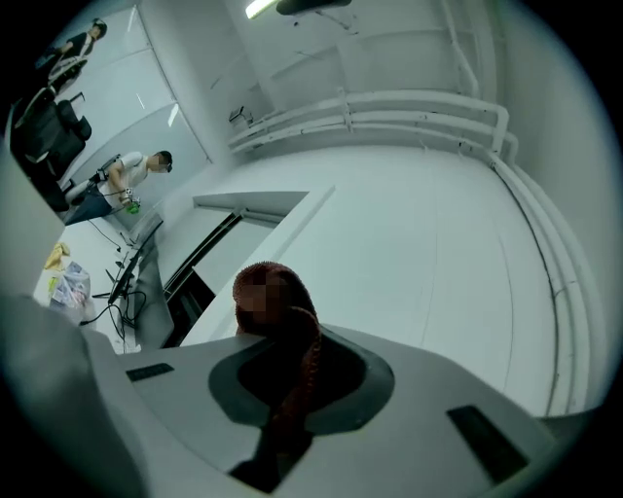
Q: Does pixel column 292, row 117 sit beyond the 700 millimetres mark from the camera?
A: Yes.
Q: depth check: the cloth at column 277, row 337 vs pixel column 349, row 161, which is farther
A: Pixel column 349, row 161.
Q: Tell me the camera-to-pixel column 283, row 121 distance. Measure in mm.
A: Roughly 1419 millimetres.
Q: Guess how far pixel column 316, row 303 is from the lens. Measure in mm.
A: Roughly 369 millimetres.
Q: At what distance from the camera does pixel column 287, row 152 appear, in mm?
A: Roughly 1782 millimetres.
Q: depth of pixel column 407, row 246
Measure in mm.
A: Roughly 402 millimetres.
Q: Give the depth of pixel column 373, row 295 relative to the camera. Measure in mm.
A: Roughly 343 millimetres.
